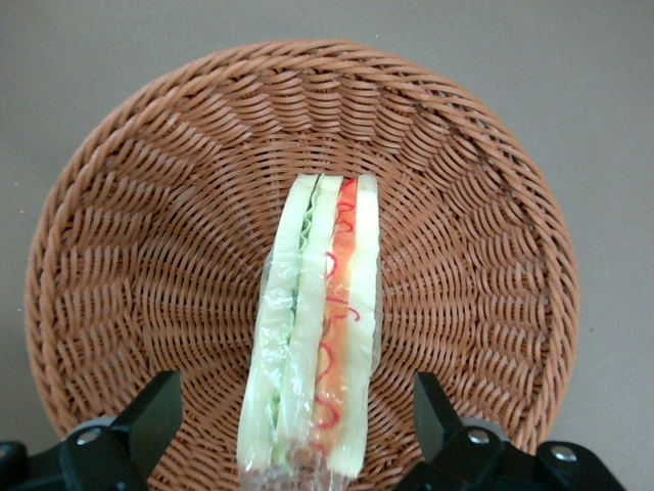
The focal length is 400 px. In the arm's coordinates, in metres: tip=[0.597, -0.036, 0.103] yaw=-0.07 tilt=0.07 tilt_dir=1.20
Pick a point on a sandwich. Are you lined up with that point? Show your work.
Sandwich: at (315, 338)
Where the gripper would land: (300, 377)
Error right in the picture ~ 0.007 m
Error up in the picture ~ 0.018 m
Picture right, in the arm's axes = (cos(yaw), sin(yaw)) = (cos(-0.07), sin(-0.07)) = (0.998, -0.070)
Picture up, in the arm's axes = (-sin(yaw), cos(yaw)) = (0.070, 0.998)
Move = error right * picture right + error up * picture up = 0.007 * (0.998, -0.070) + 0.018 * (0.070, 0.998) = (0.008, 0.017) m
Target = tip + move = (0.597, -0.036) + (0.008, 0.017) = (0.605, -0.019) m
Distance to move = sqrt(0.008**2 + 0.017**2) = 0.019 m
Lined up (within 0.02 m)? 0.019 < 0.02, so yes
